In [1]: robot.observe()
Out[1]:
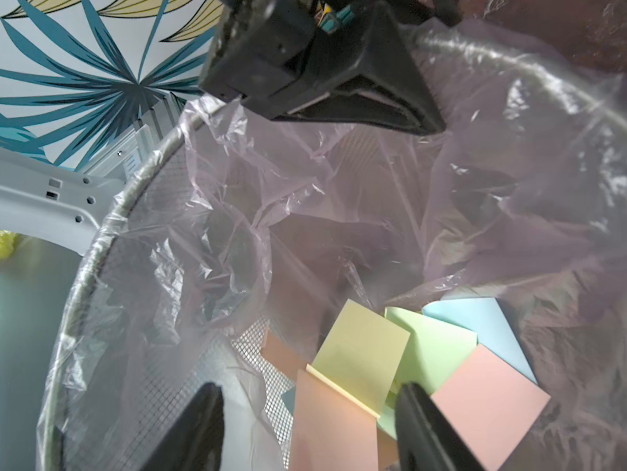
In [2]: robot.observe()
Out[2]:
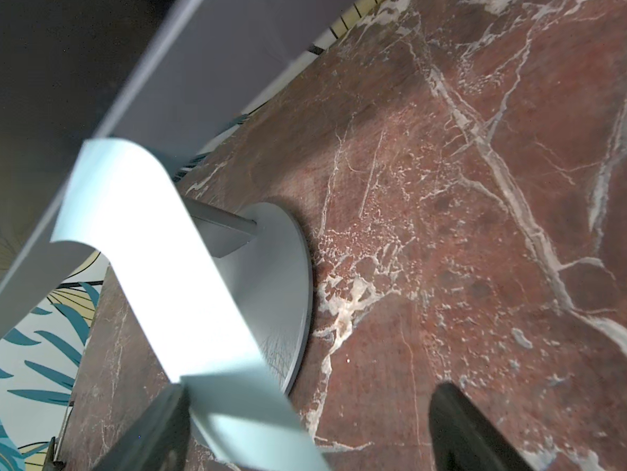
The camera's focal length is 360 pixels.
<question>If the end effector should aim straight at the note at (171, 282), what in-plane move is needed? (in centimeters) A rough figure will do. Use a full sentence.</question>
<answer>To aim the arm at the note at (171, 282), jog it 3 centimetres to the left and 4 centimetres up.</answer>
